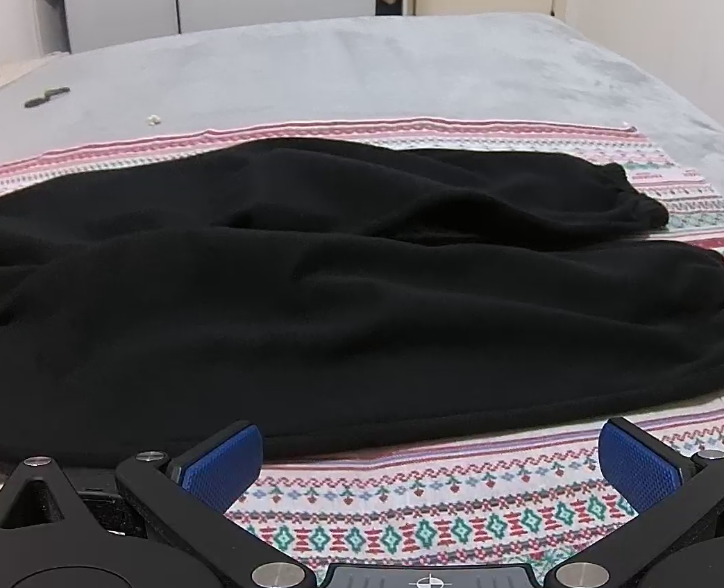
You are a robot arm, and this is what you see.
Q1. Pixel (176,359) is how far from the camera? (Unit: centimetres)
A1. Approximately 27.2 cm.

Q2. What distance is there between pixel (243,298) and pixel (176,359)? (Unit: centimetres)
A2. Approximately 5.4 cm.

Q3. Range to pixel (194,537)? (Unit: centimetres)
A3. Approximately 6.8 cm.

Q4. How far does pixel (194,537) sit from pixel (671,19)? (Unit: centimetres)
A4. Approximately 198.7 cm.

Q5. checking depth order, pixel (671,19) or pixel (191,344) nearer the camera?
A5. Pixel (191,344).

